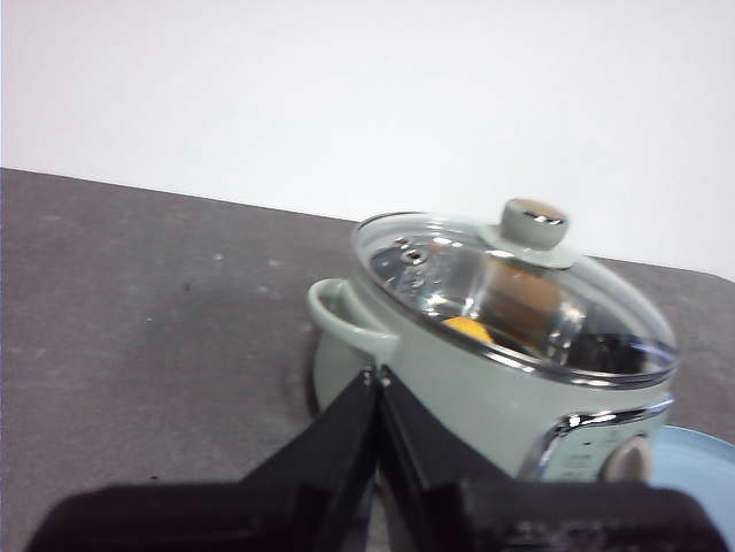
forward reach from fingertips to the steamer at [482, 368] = 13.0 cm
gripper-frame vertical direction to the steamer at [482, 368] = Down
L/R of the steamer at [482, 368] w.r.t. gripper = Right
